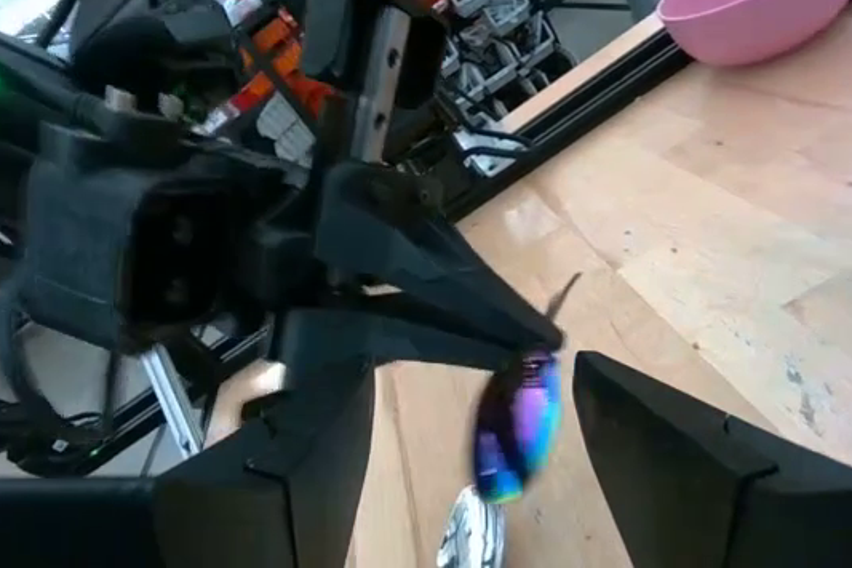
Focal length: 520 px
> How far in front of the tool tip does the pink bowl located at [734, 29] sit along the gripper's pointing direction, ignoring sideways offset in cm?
about 36.0 centimetres
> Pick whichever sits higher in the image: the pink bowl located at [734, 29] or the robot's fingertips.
the pink bowl located at [734, 29]
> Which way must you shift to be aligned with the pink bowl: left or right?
right
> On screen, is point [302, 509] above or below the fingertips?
below
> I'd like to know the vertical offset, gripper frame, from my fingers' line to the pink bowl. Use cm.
up: 10.1 centimetres
